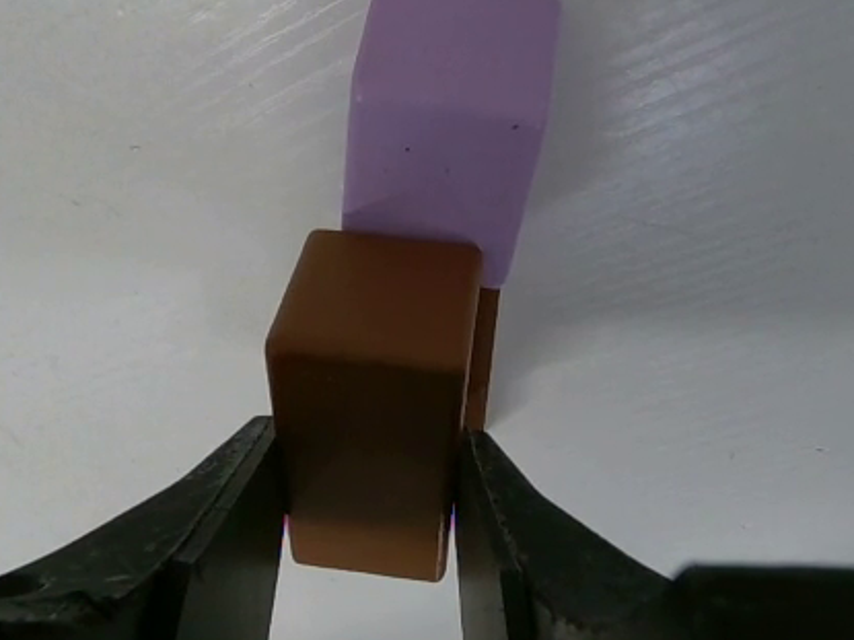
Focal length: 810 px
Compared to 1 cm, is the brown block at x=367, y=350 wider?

yep

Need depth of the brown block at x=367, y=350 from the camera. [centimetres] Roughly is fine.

12 cm

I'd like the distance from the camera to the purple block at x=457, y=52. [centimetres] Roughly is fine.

12 cm

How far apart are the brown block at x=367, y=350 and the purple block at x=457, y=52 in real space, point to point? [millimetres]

48 mm

